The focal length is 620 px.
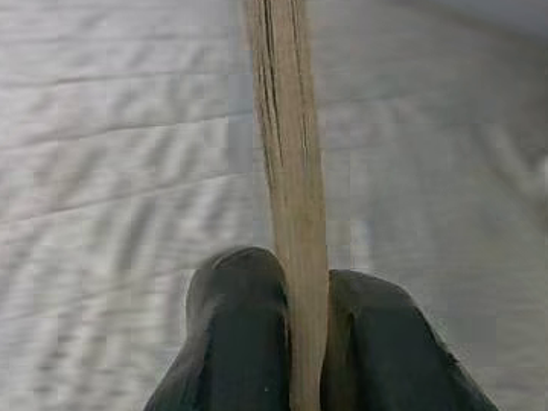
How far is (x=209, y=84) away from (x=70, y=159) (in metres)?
0.250

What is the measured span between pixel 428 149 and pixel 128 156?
0.399 m

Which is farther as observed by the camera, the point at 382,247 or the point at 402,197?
the point at 402,197

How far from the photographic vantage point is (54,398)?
363 millimetres

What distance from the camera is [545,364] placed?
537mm

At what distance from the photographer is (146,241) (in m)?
0.503

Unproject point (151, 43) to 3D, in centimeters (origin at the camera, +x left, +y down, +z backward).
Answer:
(15.9, -20.9, -80.9)

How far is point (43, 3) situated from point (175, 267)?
1.640ft

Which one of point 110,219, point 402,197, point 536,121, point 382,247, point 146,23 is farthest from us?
point 536,121

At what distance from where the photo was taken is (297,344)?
0.261 feet

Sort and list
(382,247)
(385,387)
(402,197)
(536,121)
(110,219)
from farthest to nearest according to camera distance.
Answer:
(536,121), (402,197), (382,247), (110,219), (385,387)

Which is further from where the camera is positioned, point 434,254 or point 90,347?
point 434,254

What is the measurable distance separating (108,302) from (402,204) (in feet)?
1.174

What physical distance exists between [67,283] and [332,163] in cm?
35.1

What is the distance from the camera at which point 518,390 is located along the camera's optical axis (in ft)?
1.632

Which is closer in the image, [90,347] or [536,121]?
[90,347]

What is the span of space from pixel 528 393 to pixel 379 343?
493mm

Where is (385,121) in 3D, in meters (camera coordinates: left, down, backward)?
(-0.149, -0.112, -0.838)

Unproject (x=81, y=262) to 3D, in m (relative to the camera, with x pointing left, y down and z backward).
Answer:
(0.145, 0.043, -0.461)

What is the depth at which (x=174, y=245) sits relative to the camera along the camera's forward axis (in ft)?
1.670

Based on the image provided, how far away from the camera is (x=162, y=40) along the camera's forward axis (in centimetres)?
82.7

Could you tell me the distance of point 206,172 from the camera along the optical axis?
0.608 meters

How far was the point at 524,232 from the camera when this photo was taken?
718 millimetres
